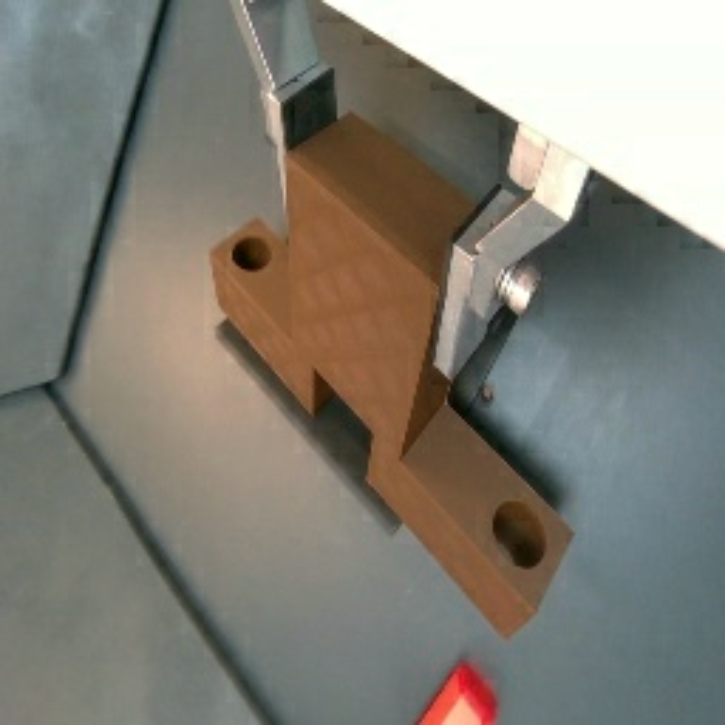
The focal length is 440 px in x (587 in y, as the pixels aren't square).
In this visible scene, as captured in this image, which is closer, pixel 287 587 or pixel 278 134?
pixel 278 134

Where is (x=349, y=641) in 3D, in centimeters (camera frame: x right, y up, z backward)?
(-0.3, -11.8, -24.7)

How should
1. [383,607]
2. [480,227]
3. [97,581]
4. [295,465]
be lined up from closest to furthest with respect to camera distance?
[480,227], [383,607], [295,465], [97,581]

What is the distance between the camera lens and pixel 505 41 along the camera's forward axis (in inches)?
2.73

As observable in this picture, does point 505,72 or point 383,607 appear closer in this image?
point 505,72

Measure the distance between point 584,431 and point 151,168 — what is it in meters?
0.288

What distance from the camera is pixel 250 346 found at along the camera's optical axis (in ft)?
0.741

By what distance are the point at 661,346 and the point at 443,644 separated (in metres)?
0.144

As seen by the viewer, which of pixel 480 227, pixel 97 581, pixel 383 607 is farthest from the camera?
pixel 97 581

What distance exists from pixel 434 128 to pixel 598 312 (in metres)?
0.098

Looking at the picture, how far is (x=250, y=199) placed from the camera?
26.3 cm

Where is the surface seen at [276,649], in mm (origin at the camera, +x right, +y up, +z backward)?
(-48, -133, -270)

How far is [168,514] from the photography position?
0.306 m

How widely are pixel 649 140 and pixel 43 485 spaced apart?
0.386 metres

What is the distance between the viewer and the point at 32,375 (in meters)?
0.339

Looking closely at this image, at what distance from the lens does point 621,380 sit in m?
0.183

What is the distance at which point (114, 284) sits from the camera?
321mm

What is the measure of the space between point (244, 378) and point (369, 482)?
0.371 feet

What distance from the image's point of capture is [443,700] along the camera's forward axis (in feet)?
0.685

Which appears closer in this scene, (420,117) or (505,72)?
(505,72)

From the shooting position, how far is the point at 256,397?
268 mm

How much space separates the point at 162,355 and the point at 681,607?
302mm

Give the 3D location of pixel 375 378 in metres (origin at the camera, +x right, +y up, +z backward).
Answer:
(0.007, -0.004, -0.156)
